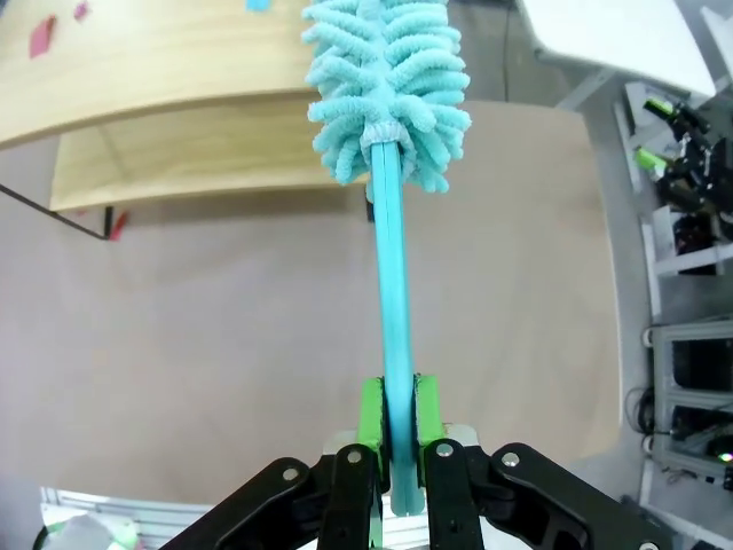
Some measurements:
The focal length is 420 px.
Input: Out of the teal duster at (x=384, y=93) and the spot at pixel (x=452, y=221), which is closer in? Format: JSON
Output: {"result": "teal duster at (x=384, y=93)"}
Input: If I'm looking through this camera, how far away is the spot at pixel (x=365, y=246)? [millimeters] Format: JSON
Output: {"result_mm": 580}
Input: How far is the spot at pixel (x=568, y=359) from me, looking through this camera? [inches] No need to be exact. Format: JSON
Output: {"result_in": 24}
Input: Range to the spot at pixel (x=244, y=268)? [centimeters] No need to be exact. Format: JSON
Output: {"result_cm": 56}
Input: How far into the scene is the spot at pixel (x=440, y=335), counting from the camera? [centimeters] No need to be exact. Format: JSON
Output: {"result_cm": 58}
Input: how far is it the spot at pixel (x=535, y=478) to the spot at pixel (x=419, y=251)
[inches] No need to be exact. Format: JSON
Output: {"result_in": 20}
